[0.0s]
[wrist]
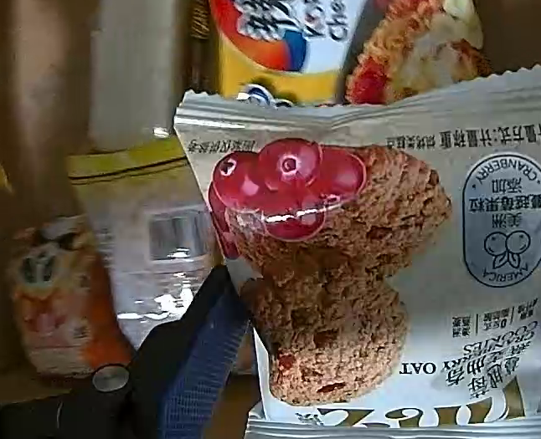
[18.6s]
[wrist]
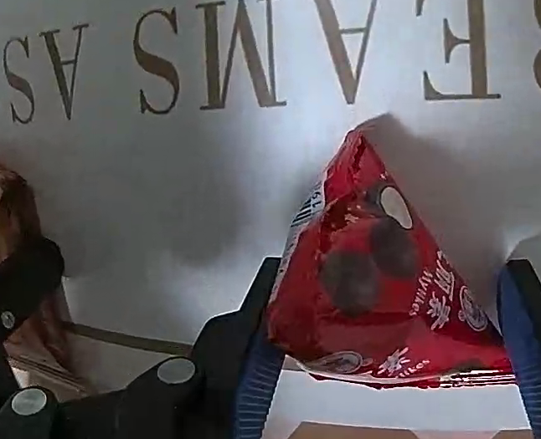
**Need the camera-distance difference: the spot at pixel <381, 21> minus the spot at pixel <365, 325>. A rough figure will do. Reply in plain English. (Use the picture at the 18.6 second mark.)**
The gap is 1 inch.

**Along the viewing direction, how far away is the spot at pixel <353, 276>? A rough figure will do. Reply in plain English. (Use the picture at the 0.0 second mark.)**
Approximately 4 inches.

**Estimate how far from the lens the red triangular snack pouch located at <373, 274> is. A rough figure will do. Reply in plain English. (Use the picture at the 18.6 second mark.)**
4 inches from the camera.

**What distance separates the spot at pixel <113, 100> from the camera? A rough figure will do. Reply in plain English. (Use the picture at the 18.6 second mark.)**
6 inches or so.

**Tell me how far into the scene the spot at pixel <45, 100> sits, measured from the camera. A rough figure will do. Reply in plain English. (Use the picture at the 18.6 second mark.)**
7 inches.

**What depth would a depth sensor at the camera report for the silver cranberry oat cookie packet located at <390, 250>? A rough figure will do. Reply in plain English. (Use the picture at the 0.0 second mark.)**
Maybe 4 inches.

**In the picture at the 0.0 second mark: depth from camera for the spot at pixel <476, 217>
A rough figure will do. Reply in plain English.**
I'd estimate 4 inches.

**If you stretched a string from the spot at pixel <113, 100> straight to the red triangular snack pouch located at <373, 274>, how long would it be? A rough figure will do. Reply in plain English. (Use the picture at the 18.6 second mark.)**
My estimate is 4 inches.

